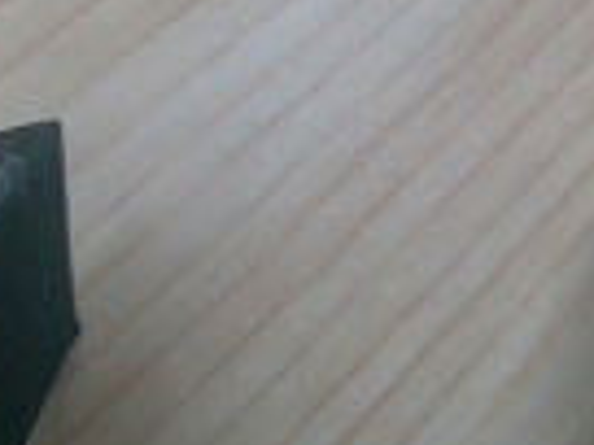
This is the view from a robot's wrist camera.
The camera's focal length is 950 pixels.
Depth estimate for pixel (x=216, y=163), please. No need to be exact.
It's about 5 inches away.
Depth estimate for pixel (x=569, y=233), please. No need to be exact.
It's about 4 inches away.
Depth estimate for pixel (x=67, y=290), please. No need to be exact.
It's about 4 inches away.
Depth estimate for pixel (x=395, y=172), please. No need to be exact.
It's about 5 inches away.
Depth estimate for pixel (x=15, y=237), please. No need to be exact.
It's about 3 inches away.
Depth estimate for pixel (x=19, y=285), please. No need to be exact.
It's about 3 inches away.
